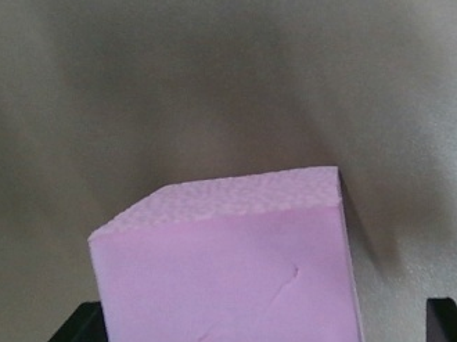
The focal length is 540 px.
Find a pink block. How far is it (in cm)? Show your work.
Pixel: (226, 284)
Opposite edges: (110, 336), (354, 302)
Size in the image = √((354 − 110)² + (336 − 302)²) = 246 px
Real size ≈ 5.9 cm
Distance from the camera = focal length × real size / size in the image = 540 × 5.9 / 246 = 13.0 cm
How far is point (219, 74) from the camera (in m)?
0.181
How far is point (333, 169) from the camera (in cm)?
17.3
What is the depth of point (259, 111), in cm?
18.1
